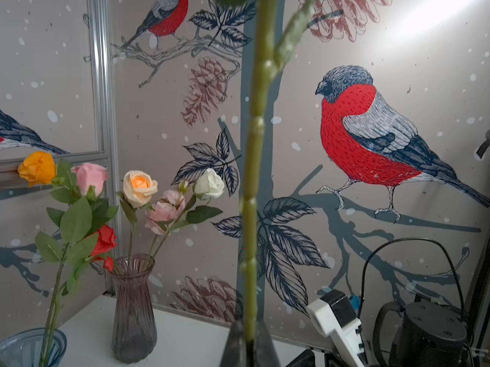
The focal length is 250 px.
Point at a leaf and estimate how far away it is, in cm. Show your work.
Pixel: (75, 223)
Edge pixels: (66, 212), (88, 230)
Span in the image = sqrt((88 - 66)**2 + (230 - 212)**2) = 28 px
Real span ~ 4.3 cm
Depth = focal length * real span / span in the image = 250 * 4.3 / 28 = 38.4 cm
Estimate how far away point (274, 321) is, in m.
0.74
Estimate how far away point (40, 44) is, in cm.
57.1
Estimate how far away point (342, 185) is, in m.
0.61
